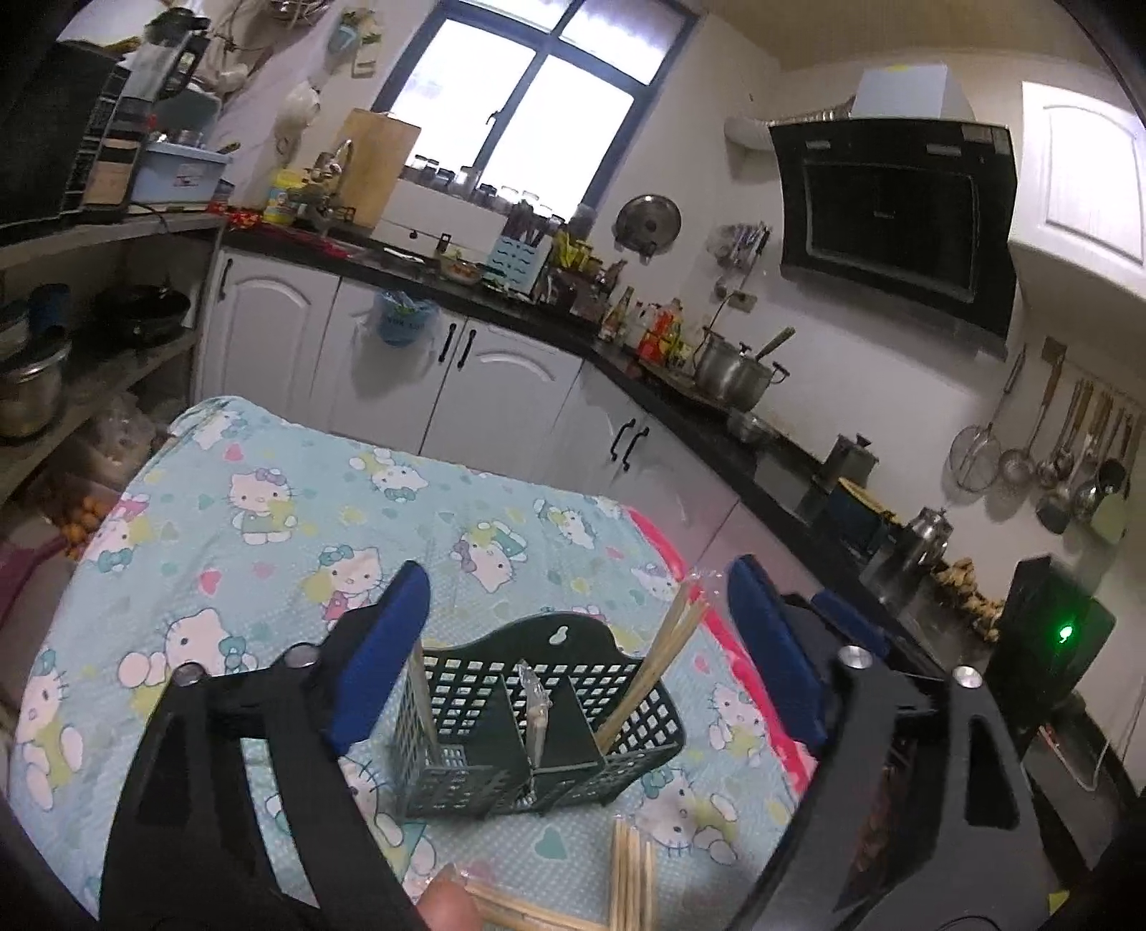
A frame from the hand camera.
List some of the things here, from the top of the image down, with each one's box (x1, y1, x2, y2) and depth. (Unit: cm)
wooden cutting board: [329, 109, 420, 231]; 127.5 cm
metal pot lid: [613, 194, 682, 259]; 174.1 cm
stainless steel pot: [695, 328, 794, 411]; 117.2 cm
metal kettle: [896, 507, 953, 569]; 65.6 cm
dark green plastic basket: [394, 612, 685, 818]; 18.4 cm

